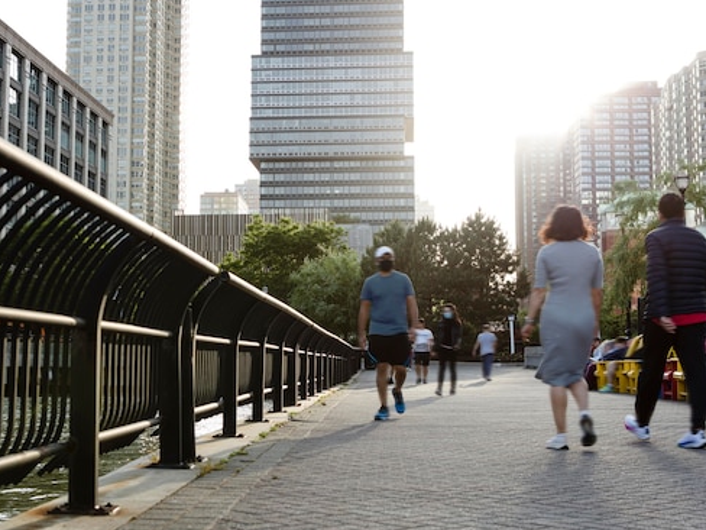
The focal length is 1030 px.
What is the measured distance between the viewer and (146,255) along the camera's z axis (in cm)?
492

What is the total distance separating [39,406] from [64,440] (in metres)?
0.34

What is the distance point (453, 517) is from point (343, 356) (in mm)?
23529

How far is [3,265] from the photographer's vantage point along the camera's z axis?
3421 millimetres

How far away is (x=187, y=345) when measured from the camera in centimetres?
621

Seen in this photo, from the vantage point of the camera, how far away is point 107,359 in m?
4.72

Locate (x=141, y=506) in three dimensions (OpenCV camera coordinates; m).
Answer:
(-0.96, 1.09, 4.64)

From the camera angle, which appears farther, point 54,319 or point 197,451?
point 197,451

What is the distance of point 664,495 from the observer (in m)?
5.21

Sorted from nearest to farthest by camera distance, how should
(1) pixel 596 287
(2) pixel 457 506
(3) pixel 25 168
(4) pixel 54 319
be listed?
(3) pixel 25 168
(4) pixel 54 319
(2) pixel 457 506
(1) pixel 596 287

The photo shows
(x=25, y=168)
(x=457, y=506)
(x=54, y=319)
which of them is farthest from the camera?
(x=457, y=506)

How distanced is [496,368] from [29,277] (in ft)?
159

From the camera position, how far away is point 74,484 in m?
4.35

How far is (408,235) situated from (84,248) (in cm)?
7016

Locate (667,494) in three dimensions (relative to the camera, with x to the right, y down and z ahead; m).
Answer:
(1.59, 1.16, 5.26)

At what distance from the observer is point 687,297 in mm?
7918

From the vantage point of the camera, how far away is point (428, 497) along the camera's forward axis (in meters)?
5.13

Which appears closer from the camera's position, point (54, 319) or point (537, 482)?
point (54, 319)

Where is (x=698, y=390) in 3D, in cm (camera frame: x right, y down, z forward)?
(258, 93, 776)

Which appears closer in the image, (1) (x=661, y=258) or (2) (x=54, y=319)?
(2) (x=54, y=319)

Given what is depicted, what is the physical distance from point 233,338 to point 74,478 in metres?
3.96

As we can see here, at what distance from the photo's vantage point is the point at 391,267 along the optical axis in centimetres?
1096

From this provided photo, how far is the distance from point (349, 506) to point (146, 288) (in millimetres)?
1508
